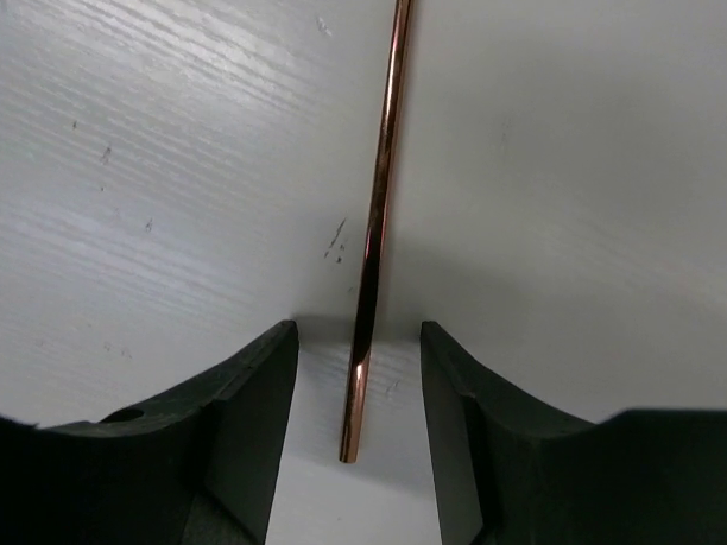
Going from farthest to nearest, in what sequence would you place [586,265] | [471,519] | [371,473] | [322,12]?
1. [371,473]
2. [586,265]
3. [322,12]
4. [471,519]

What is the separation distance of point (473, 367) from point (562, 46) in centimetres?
8.7

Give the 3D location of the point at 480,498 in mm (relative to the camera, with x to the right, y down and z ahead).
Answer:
(16, 30, 62)

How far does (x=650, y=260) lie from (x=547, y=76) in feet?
0.211

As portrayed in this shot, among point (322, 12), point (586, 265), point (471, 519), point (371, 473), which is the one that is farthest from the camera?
point (371, 473)

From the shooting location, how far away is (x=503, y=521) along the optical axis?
0.060m

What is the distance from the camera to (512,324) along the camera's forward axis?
14.8 cm

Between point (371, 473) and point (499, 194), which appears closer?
point (499, 194)

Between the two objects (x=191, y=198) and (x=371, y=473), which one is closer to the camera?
(x=191, y=198)

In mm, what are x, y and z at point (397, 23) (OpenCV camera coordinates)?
(9, -64, 119)

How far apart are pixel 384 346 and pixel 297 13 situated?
99 millimetres

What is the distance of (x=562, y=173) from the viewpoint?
13.1cm

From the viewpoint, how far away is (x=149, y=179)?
0.136 m

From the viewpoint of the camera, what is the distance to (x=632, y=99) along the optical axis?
123mm

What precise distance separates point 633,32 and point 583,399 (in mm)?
113

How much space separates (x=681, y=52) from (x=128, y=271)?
0.553 feet

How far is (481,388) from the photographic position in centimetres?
8.9

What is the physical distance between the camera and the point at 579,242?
138 mm

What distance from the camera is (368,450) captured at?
166 mm

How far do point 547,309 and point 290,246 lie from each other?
8.2cm

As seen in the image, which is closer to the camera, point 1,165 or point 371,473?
point 1,165

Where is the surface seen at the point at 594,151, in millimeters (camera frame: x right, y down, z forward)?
(65, -34, 128)

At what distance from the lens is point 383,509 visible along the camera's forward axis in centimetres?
17.6
